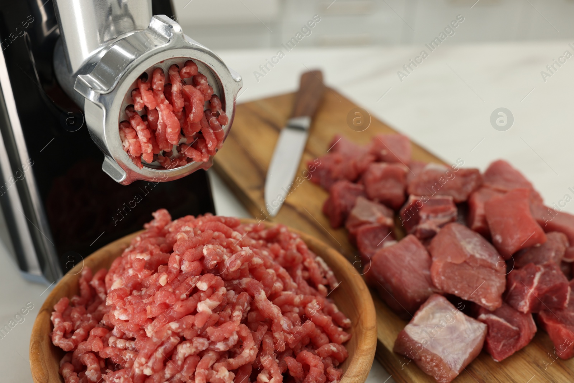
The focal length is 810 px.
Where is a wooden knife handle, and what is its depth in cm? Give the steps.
Position in the image: (309, 94)
Endpoints: (300, 116), (317, 70)
Apparent size = sqrt((317 - 300)**2 + (116 - 70)**2) = 49 px
Real size ~ 5.5 cm
Distance = focal length * real size / apparent size = 810 * 5.5 / 49 = 90.9 cm
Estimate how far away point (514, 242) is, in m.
0.653
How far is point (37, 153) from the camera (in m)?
0.619
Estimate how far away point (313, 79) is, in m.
0.921
